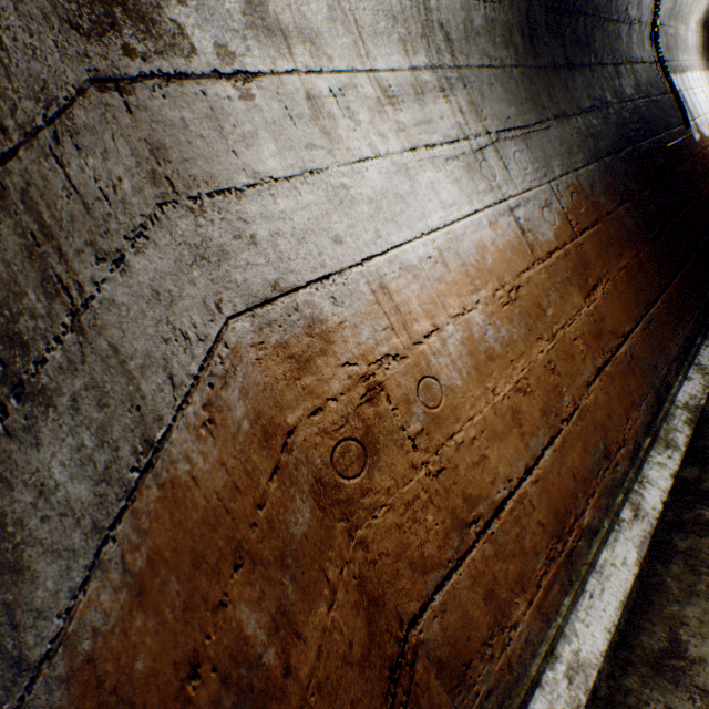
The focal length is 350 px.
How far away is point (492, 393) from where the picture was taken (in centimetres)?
136

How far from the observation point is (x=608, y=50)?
2.85m

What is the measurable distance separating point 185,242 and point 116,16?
0.61 meters

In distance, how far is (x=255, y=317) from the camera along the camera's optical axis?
96cm

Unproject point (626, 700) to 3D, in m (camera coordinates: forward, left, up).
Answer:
(1.10, -0.84, -1.07)

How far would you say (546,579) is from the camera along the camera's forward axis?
1.28 m

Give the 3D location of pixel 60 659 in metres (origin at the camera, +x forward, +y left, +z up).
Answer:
(0.64, 0.53, -0.55)

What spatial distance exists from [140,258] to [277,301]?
0.34 m

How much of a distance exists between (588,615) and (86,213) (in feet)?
6.54

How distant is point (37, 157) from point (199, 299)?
17.5 inches

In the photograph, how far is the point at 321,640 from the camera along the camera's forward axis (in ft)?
2.85

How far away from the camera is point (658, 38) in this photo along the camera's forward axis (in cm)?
349

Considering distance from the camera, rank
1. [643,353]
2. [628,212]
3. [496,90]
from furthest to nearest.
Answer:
1. [628,212]
2. [643,353]
3. [496,90]

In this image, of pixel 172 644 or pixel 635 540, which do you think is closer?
pixel 172 644

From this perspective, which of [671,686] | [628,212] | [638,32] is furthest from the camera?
[638,32]

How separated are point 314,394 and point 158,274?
0.50 metres

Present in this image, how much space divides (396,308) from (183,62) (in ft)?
3.08

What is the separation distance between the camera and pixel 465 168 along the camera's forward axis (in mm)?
1594

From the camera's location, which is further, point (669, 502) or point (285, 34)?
point (669, 502)

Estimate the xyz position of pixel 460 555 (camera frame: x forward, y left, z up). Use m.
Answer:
(1.12, -0.33, -0.64)

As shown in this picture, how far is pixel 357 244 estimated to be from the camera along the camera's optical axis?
119 centimetres

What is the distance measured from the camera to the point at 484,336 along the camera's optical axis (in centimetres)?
141

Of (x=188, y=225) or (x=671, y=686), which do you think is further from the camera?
(x=671, y=686)
